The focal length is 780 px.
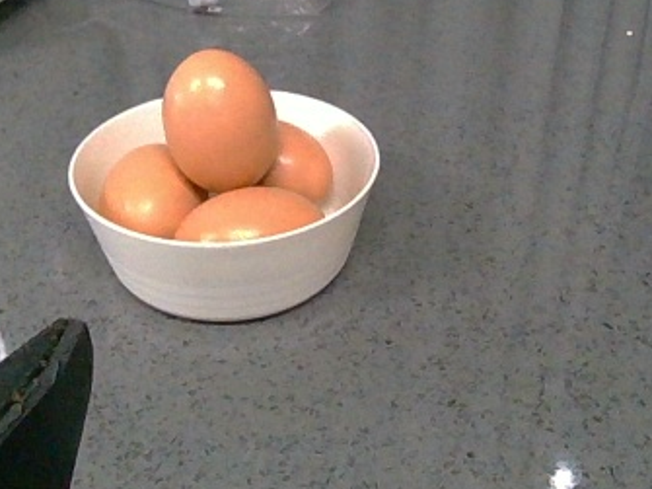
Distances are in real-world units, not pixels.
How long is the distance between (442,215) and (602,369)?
4.12 inches

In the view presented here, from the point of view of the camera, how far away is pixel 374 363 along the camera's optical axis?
0.908ft

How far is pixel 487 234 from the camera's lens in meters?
0.339

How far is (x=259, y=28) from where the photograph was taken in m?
0.543

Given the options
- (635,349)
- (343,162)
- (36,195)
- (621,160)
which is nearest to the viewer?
(635,349)

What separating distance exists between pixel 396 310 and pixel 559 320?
62mm

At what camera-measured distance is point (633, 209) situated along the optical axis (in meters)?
0.356

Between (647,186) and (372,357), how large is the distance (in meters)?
0.181

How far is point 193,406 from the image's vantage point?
261 millimetres

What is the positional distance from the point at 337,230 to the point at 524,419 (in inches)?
3.47

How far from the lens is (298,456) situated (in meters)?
0.245

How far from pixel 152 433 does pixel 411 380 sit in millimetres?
87

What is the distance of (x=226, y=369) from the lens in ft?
0.897

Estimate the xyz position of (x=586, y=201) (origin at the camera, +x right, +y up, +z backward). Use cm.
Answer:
(12.2, 2.0, -36.2)

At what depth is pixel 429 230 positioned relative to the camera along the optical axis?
13.45 inches

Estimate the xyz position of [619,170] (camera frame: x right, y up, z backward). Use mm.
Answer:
(147, 37, -385)

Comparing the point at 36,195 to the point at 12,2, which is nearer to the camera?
the point at 36,195

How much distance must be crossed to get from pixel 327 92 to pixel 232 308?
0.696 feet

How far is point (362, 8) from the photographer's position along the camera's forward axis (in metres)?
0.579

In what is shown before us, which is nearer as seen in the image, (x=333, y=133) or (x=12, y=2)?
(x=333, y=133)

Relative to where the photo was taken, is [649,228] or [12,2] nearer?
[649,228]

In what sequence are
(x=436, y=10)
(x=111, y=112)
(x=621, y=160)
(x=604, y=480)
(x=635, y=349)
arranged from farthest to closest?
(x=436, y=10) > (x=111, y=112) > (x=621, y=160) > (x=635, y=349) > (x=604, y=480)

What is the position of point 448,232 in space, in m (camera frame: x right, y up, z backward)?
(0.054, 0.006, -0.340)
